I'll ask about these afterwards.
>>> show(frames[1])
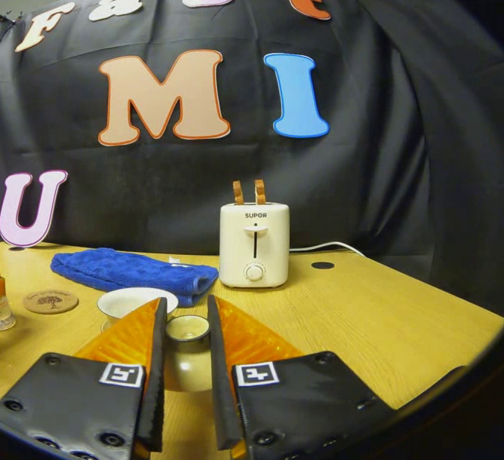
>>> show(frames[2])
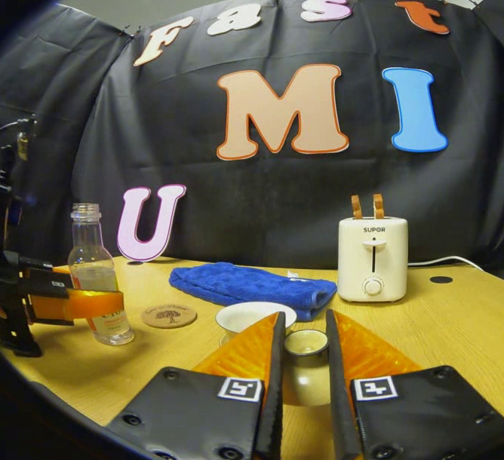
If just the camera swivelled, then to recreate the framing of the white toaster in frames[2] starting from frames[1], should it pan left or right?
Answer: left
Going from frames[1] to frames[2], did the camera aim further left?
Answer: yes
